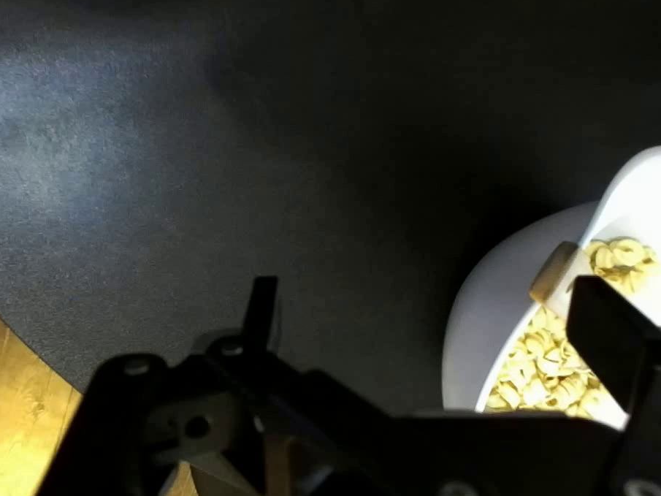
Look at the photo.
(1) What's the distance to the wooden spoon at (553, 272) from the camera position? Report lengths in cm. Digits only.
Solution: 21.4
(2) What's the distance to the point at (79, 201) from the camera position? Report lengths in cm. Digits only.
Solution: 34.3
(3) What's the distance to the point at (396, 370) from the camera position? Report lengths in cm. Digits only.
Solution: 43.8
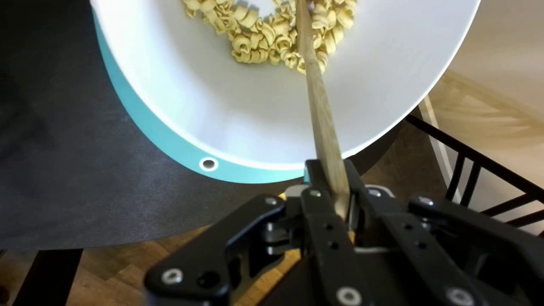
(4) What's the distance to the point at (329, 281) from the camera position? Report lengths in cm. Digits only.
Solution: 7.6
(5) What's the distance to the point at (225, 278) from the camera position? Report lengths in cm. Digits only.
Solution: 8.5
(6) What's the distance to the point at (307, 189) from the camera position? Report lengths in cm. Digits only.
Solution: 13.4
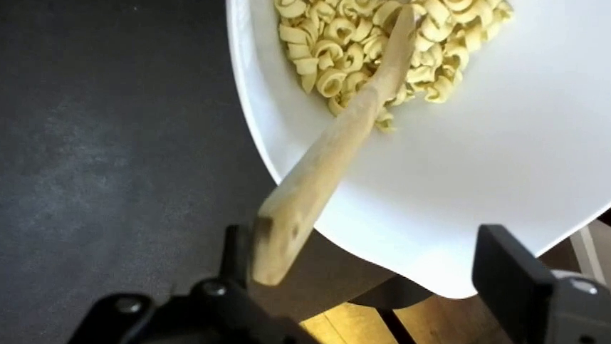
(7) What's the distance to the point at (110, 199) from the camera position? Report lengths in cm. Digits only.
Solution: 40.3
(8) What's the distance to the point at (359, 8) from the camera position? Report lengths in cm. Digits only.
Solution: 32.5
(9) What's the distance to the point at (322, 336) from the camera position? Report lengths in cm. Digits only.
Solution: 169.6
